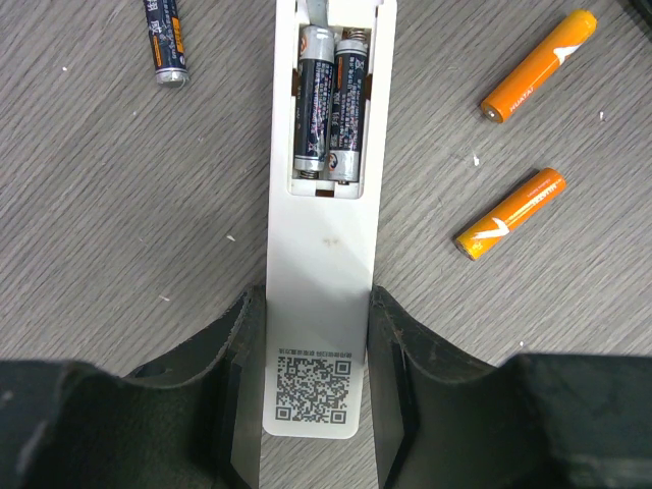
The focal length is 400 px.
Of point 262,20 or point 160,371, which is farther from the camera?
point 262,20

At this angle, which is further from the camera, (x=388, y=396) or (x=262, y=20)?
(x=262, y=20)

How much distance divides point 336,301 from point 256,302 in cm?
2.6

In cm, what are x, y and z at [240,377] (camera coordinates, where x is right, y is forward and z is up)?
(-1.8, 8.5, -2.8)

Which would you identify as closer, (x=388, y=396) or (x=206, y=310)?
(x=388, y=396)

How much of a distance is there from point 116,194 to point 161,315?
4.7 centimetres

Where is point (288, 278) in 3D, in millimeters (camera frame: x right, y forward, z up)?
(-12, 129, -10)

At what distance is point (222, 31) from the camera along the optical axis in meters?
0.13

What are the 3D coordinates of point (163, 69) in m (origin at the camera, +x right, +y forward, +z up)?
(-0.052, 0.126, 0.056)

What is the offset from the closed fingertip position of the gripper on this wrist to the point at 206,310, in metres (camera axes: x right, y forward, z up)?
(-0.043, 0.003, -0.006)

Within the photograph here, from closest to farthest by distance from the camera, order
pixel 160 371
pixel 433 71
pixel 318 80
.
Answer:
pixel 160 371 < pixel 318 80 < pixel 433 71

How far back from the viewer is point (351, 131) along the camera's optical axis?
0.12m

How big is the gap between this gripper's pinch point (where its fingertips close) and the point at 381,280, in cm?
2.5

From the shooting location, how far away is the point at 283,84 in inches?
4.55

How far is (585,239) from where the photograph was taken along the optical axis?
15.6cm

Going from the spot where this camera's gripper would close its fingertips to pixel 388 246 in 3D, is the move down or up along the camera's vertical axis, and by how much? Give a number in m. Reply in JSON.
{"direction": "up", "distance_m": 0.018}

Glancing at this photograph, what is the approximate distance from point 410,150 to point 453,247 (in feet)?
0.13

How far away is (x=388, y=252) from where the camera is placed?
6.00 inches

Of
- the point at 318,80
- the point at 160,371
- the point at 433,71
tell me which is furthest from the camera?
the point at 433,71

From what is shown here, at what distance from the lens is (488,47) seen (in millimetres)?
139

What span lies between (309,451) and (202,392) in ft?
0.41

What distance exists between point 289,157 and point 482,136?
0.07 m

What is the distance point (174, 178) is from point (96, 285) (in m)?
0.05

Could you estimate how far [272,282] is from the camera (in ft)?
0.42

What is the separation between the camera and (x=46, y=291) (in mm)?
147

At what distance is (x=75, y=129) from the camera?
13.6 centimetres

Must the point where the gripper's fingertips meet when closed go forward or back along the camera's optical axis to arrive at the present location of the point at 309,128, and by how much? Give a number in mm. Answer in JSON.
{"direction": "back", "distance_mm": 29}
